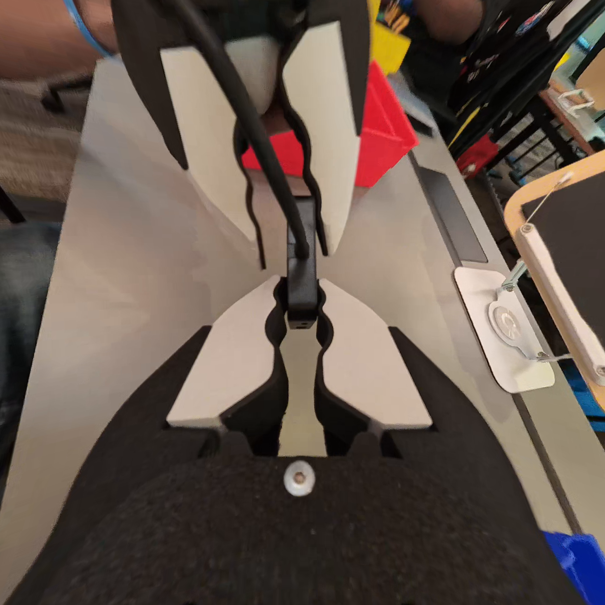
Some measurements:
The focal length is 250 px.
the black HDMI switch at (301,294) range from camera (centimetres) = 10.9
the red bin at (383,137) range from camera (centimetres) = 36.5
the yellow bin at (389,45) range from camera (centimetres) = 68.8
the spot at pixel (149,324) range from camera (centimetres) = 24.5
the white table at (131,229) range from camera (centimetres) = 27.5
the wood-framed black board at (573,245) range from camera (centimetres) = 32.1
